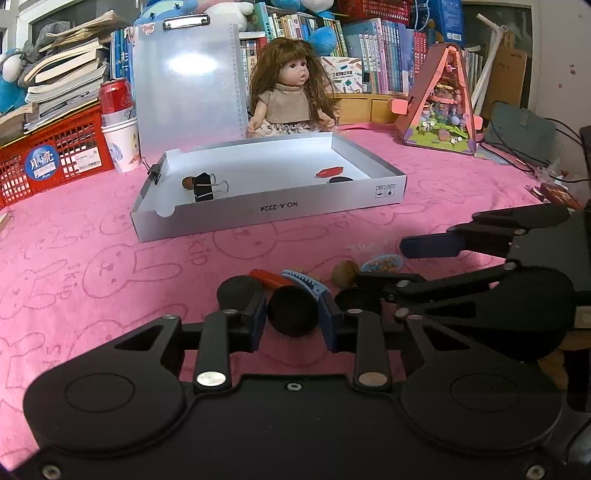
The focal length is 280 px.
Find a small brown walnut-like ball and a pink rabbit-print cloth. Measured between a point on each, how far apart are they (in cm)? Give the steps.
Small brown walnut-like ball: at (343, 276), depth ≈ 19.5 cm
Pink rabbit-print cloth: at (78, 282), depth ≈ 19.9 cm
Difference in the image plane ≈ 24.0 cm
Depth difference = 19.9 - 19.5 = 0.4 cm
Straight-line distance = sqrt(difference in the image plane^2 + depth difference^2) = sqrt(24.0^2 + 0.4^2) = 24.0 cm
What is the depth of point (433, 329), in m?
0.08
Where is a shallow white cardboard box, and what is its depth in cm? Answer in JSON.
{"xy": [269, 174], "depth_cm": 38.3}
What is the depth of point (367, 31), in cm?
58.1
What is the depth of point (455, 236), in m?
0.18
